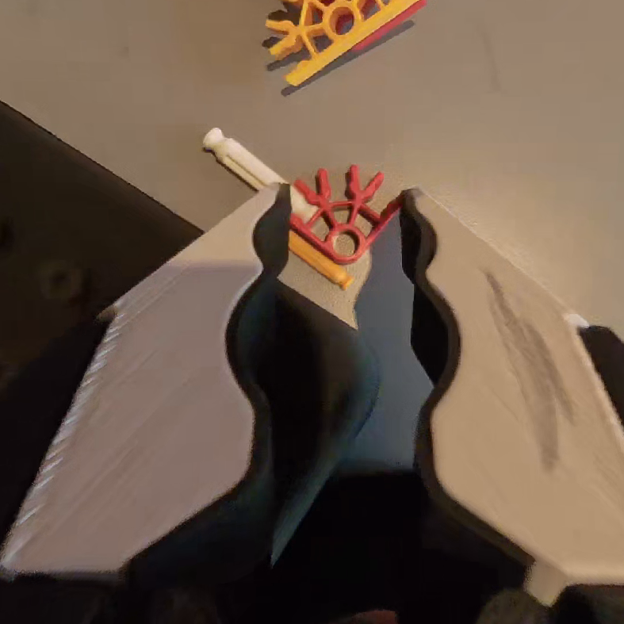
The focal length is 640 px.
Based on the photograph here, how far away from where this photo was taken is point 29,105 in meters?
0.164

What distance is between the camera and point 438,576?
14.9 centimetres

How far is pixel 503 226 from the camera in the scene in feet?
0.515

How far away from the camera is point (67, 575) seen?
0.066 meters

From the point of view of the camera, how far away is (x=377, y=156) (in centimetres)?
15.9

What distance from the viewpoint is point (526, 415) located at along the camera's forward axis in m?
0.079
